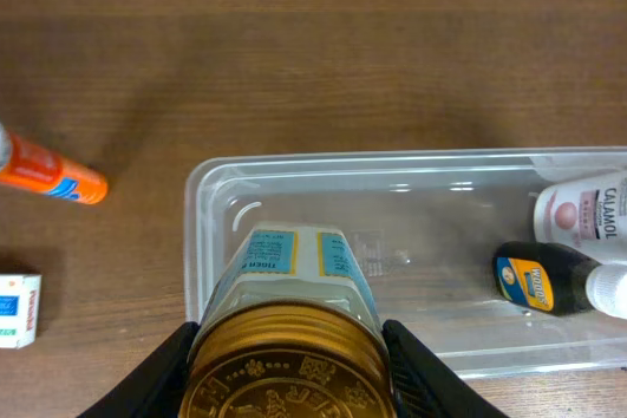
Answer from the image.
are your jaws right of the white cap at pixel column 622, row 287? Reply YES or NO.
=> NO
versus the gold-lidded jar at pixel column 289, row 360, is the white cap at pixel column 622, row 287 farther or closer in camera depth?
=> farther
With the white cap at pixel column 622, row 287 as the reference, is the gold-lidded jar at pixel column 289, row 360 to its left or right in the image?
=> left
